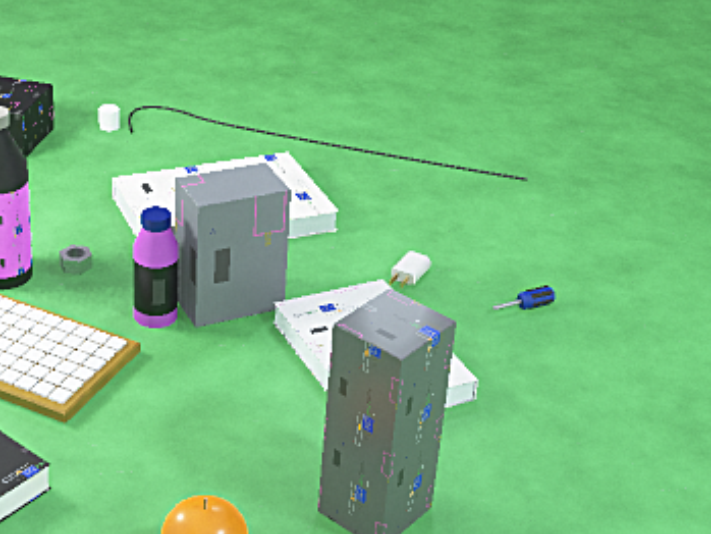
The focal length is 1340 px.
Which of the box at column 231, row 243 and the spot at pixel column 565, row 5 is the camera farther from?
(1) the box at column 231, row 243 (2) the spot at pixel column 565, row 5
(2) the spot at pixel column 565, row 5
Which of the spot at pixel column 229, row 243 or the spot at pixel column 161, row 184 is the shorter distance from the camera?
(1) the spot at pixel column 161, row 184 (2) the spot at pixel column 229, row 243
(2) the spot at pixel column 229, row 243
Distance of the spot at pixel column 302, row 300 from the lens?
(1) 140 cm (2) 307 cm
(1) 140 cm
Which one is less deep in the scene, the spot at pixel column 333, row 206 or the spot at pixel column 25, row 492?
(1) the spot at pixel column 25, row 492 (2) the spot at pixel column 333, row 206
(1) the spot at pixel column 25, row 492
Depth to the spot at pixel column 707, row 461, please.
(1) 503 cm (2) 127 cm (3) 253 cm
(2) 127 cm
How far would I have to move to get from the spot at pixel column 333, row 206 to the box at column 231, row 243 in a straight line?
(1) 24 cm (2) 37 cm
(1) 24 cm
